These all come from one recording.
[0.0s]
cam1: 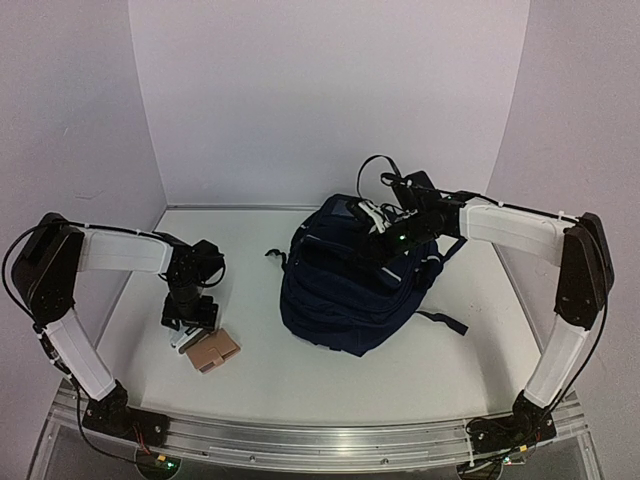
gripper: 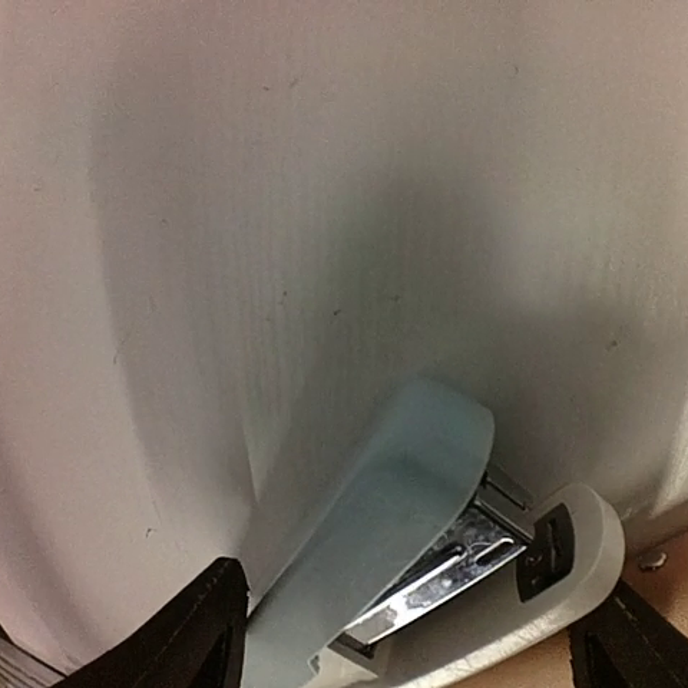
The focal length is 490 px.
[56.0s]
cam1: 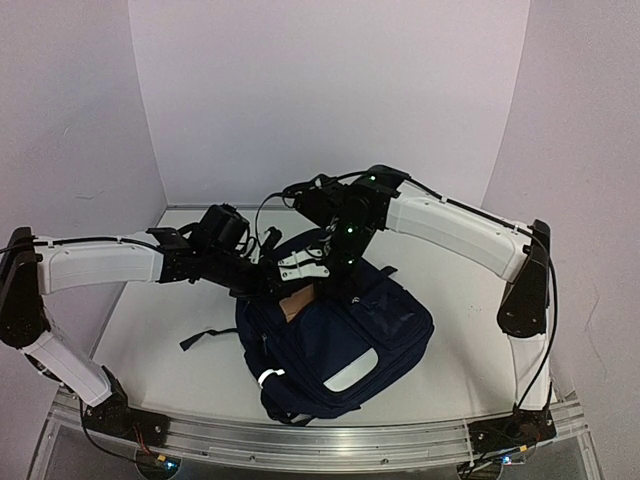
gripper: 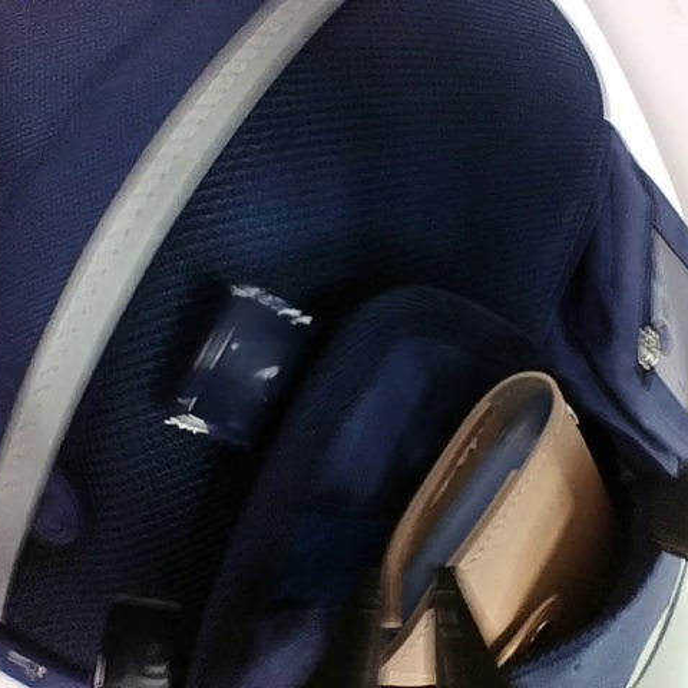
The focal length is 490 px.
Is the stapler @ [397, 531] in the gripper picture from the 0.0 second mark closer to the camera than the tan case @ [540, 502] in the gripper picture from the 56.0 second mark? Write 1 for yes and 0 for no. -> 1
